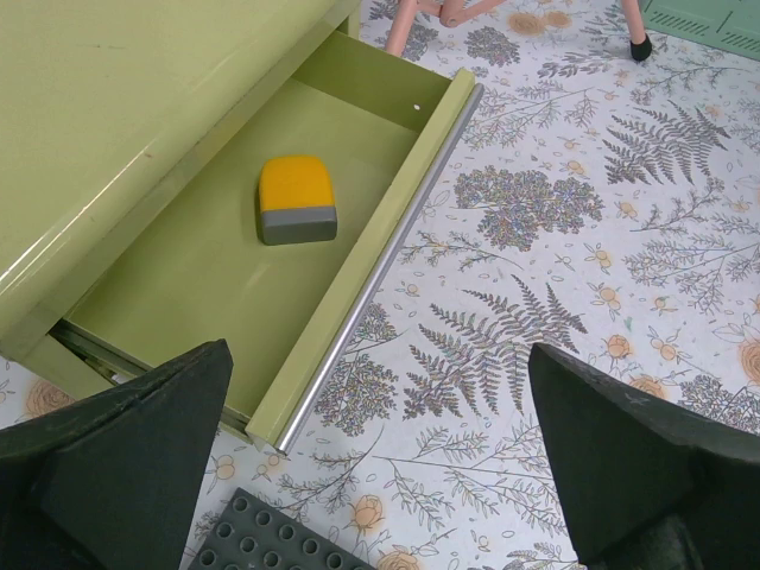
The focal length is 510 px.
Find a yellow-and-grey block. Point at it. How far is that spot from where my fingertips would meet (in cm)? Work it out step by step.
Where the fingertips would meet: pixel (377, 355), depth ≈ 14.9 cm
Yellow-and-grey block: pixel (296, 190), depth ≈ 29.9 cm
Ahead = object depth - fingertip depth = 29.9 - 14.9 = 15.0 cm
Right of the fingertips ≈ -5.0 cm
Down from the fingertips ≈ -7.7 cm
Distance = √(ahead² + right² + down²) = √(15.0² + (-5.0)² + (-7.7)²) = 17.6 cm
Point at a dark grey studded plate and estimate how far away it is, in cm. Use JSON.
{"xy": [258, 540], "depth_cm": 29.5}
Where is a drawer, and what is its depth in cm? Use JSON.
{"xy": [198, 285], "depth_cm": 28.5}
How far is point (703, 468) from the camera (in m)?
0.069
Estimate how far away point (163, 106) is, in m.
0.216
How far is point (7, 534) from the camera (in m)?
0.062
